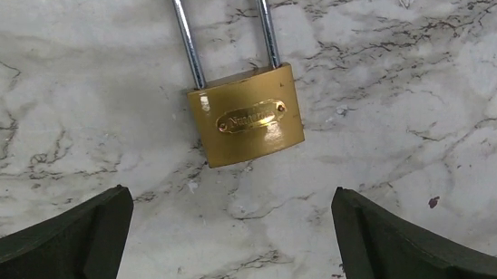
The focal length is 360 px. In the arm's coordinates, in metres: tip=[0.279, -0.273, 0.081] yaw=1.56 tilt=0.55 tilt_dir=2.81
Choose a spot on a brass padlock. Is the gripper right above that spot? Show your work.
Brass padlock: at (246, 111)
Going straight down, the gripper lands at: (218, 155)
Error right in the image ≈ 0.015 m
Error up in the image ≈ 0.024 m
Image right, in the arm's axes = (cos(yaw), sin(yaw)) = (cos(1.56), sin(1.56)) = (0.011, 1.000)
Image up, in the arm's axes = (-sin(yaw), cos(yaw)) = (-1.000, 0.011)
Move = error right * image right + error up * image up = 0.015 * (0.011, 1.000) + 0.024 * (-1.000, 0.011) = (-0.024, 0.015) m
Goal = tip + move = (0.279, -0.273) + (-0.024, 0.015) = (0.255, -0.258) m
Distance to move = sqrt((-0.024)^2 + 0.015^2) = 0.028 m
Lined up (within 0.02 m)? 0.028 >= 0.02, so no
